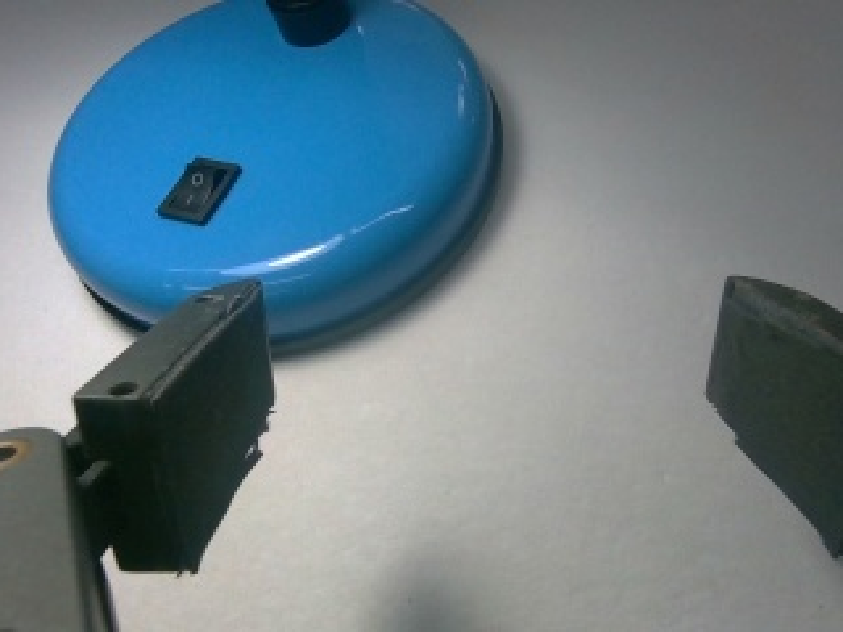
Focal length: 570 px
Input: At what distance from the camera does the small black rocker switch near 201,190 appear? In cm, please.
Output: Looks like 15.5 centimetres.
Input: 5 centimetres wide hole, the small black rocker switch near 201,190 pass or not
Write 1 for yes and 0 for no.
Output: 1
